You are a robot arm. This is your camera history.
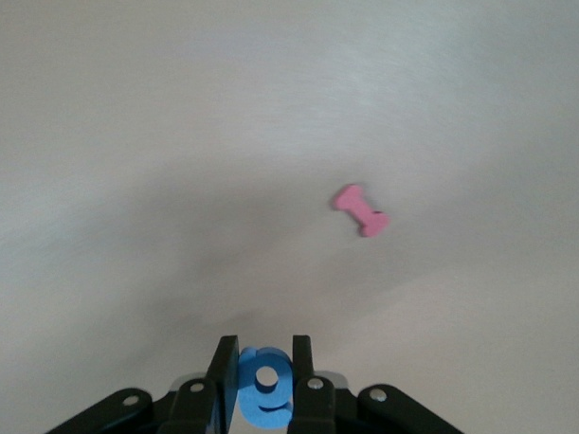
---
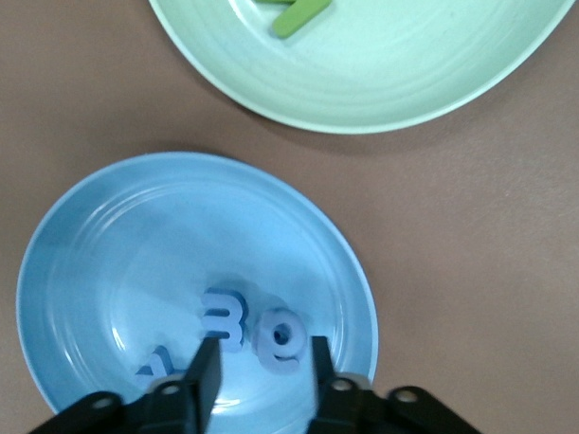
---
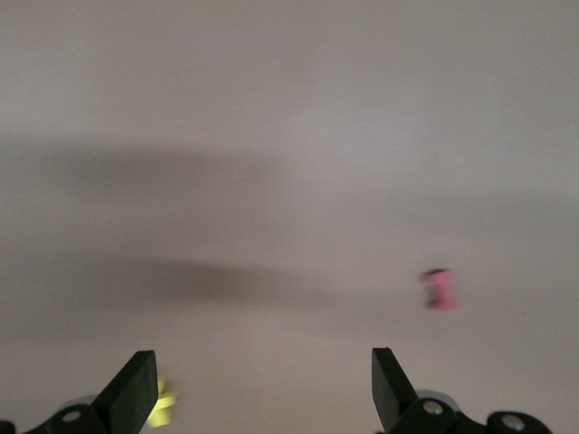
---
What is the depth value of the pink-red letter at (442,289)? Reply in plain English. The estimated depth of the pink-red letter at (442,289) from the camera is 0.283 metres.
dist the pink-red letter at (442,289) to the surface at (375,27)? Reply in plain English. The real-world distance between the pink-red letter at (442,289) and the surface at (375,27) is approximately 0.197 metres.
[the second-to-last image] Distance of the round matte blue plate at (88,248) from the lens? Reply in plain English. Seen from the camera, the round matte blue plate at (88,248) lies at a depth of 0.205 metres.
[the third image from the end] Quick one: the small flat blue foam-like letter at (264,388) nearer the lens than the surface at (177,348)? Yep
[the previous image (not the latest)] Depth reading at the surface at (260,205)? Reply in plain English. Along the camera's viewing axis, the surface at (260,205) is 0.200 metres out.
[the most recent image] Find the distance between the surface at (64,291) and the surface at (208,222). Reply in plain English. Between the surface at (64,291) and the surface at (208,222), the distance is 0.114 metres.
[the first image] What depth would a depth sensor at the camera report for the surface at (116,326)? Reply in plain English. The surface at (116,326) has a depth from the camera of 0.228 metres.
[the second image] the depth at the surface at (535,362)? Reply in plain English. The estimated depth of the surface at (535,362) from the camera is 0.213 metres.
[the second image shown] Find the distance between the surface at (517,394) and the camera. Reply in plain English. From the lens, the surface at (517,394) is about 0.218 metres away.
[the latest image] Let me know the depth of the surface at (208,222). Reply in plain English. Relative to the camera, the surface at (208,222) sits at a depth of 0.260 metres.
